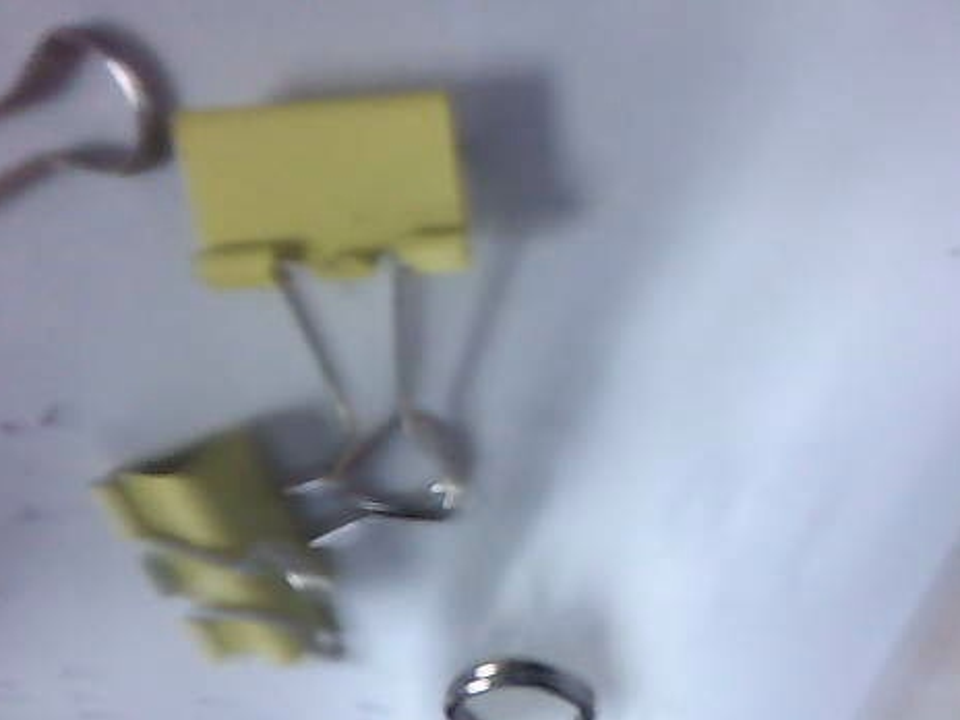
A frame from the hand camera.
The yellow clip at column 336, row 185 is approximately 17 mm in width.
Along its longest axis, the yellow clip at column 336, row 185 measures 27 mm.
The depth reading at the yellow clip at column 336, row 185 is 96 mm.
